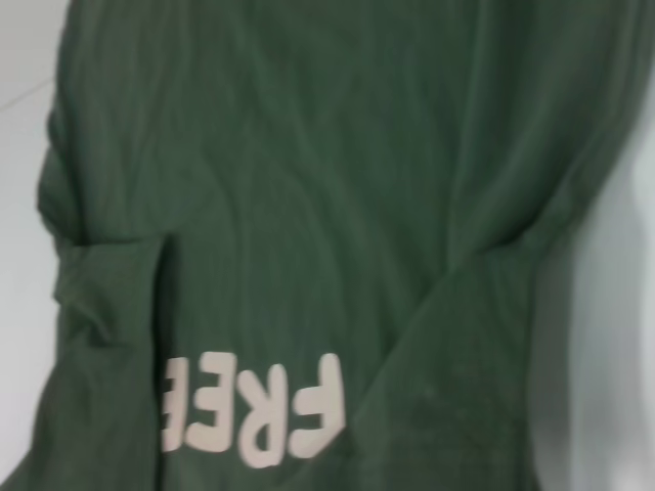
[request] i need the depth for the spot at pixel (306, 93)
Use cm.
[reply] 34.9 centimetres.
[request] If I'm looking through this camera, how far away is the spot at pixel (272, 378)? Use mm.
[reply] 319 millimetres.
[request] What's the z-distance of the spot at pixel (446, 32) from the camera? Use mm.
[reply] 295 millimetres.
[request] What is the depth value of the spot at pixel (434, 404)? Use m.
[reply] 0.225 metres.
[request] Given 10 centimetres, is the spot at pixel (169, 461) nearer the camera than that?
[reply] No.
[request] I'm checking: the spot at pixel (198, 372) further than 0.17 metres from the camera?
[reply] Yes.
